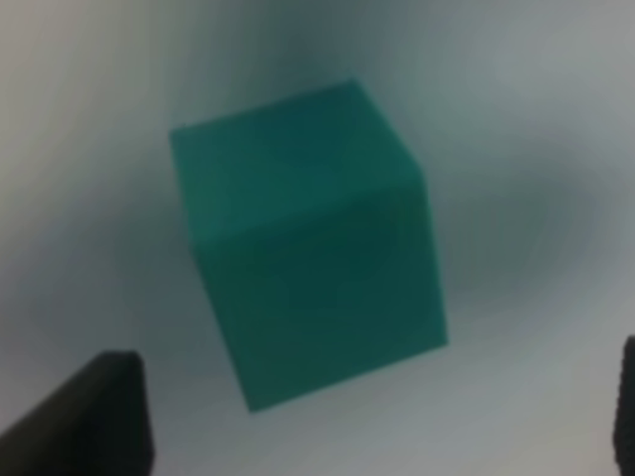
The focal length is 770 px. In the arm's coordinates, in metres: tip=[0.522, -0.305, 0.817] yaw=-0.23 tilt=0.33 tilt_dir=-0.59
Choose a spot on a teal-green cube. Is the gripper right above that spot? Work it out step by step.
Teal-green cube: at (303, 191)
Going straight down, the gripper lands at: (317, 285)
Error right in the image ≈ 0.000 m
Error up in the image ≈ 0.016 m
Image right, in the arm's axes = (cos(yaw), sin(yaw)) = (cos(-0.23), sin(-0.23)) = (0.974, -0.228)
Image up, in the arm's axes = (-sin(yaw), cos(yaw)) = (0.228, 0.974)
Move = error right × image right + error up × image up = 0.000 × (0.974, -0.228) + 0.016 × (0.228, 0.974) = (0.004, 0.016) m
Target = tip + move = (0.522, -0.305) + (0.004, 0.016) = (0.526, -0.289) m
Length of the move = √(0.004² + 0.016²) = 0.016 m
Lined up (within 0.02 m)? 0.016 < 0.02, so yes
